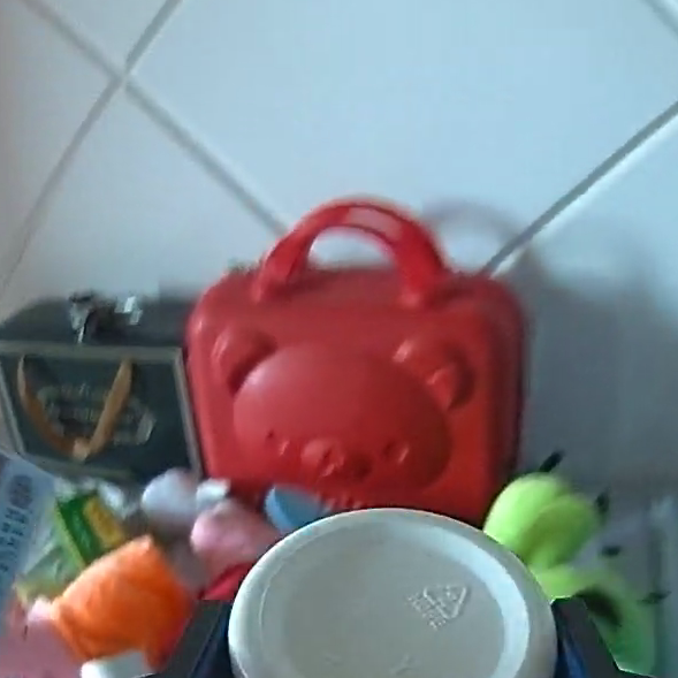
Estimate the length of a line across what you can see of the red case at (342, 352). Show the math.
Physical span ≈ 28.4 cm
Endpoints: (187, 336), (521, 372)
Apparent span = √((521 − 187)² + (372 − 336)²) = 336 px
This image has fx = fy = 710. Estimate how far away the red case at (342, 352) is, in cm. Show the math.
Depth = focal length × physical span / apparent span = 710 × 28.4 / 336 = 60.0 cm
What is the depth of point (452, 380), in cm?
55.3
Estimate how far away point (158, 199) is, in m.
0.696
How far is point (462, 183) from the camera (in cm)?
63.0
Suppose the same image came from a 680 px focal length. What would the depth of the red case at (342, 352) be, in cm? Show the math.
Depth = focal length × physical span / apparent span = 680 × 28.4 / 336 = 57.5 cm
